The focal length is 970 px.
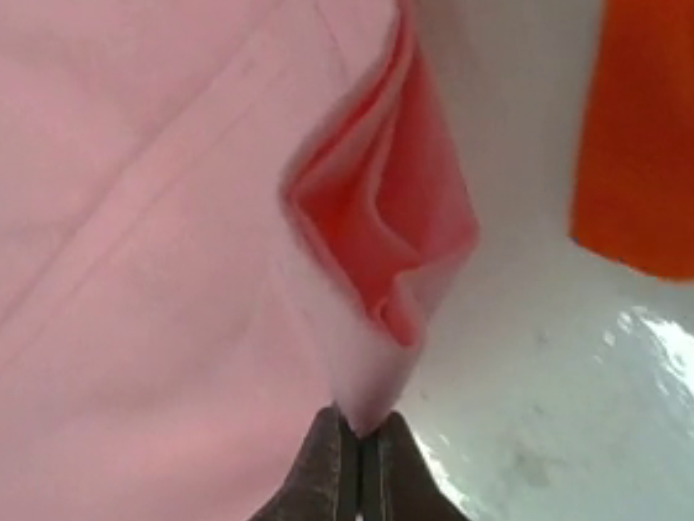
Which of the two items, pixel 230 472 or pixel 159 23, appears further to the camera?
pixel 230 472

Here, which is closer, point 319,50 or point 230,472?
point 319,50

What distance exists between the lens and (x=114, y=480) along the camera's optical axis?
284 millimetres

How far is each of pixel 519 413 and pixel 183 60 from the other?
11.0 cm

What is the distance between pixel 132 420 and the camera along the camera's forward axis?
10.69 inches

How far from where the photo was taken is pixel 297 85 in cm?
20.9

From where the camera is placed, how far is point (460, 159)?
186 mm

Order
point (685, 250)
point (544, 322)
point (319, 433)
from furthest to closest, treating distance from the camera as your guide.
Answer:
point (544, 322) > point (685, 250) > point (319, 433)

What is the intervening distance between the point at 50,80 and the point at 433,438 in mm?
134

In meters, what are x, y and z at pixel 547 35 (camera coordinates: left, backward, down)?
(-0.035, -0.171, -0.040)

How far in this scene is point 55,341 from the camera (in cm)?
28.2

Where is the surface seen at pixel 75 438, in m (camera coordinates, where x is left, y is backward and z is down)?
(0.081, -0.290, 0.053)

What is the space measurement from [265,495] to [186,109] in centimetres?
9.7

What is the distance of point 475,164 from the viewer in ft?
0.61

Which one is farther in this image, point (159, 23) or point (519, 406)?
point (159, 23)

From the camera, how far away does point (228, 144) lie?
0.23m

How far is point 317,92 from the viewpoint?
206 mm

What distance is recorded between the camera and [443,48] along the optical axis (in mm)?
183

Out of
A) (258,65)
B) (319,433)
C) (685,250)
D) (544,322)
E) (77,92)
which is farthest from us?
(77,92)

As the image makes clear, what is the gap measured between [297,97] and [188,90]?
1.26 inches

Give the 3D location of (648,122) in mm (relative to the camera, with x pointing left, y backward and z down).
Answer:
(-47, -150, -22)

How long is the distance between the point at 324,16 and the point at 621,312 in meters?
0.08

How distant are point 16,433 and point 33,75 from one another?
4.68 inches
